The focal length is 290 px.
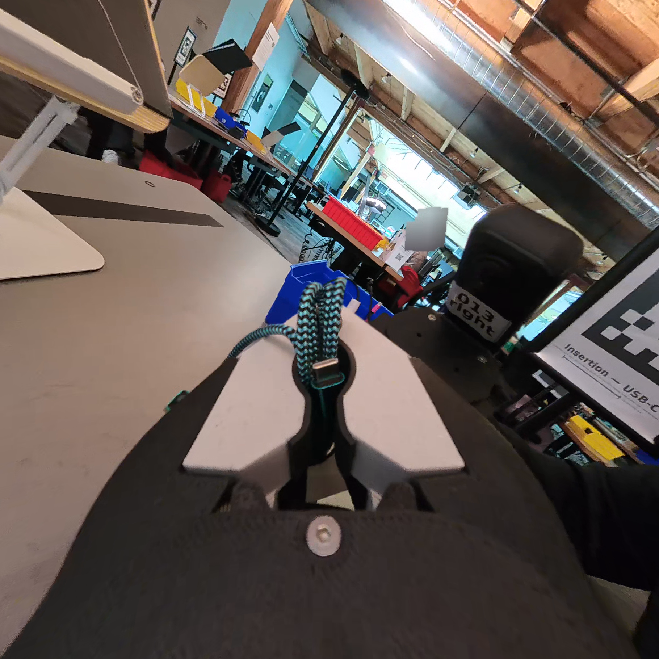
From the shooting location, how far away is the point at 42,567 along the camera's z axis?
142mm

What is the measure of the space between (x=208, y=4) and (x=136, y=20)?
7336 mm

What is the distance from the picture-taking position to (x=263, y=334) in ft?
0.34

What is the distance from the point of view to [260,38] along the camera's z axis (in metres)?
3.56

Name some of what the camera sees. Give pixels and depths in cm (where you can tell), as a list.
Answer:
- framed marker sign [617,343]: 51.3 cm
- teal-and-black braided USB-C cable [318,316]
- grey table [91,399]: 21.6 cm
- metal-tipped plug [328,373]: 9.5 cm

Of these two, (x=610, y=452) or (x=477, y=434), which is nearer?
(x=477, y=434)

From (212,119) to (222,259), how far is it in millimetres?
2843

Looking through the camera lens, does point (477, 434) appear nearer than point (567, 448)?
Yes

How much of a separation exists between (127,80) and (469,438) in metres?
0.39

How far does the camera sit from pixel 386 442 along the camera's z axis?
0.07 metres

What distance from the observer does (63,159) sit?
467 mm

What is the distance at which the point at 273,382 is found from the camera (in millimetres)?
85

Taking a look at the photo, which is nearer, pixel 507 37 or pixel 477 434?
pixel 477 434

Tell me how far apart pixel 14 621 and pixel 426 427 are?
0.661ft

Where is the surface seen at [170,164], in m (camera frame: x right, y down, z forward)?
(-1.316, -1.358, 2.406)

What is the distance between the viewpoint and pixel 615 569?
0.30 meters

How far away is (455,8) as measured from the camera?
297.3cm

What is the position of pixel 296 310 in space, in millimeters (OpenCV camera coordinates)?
(-52, -29, 447)
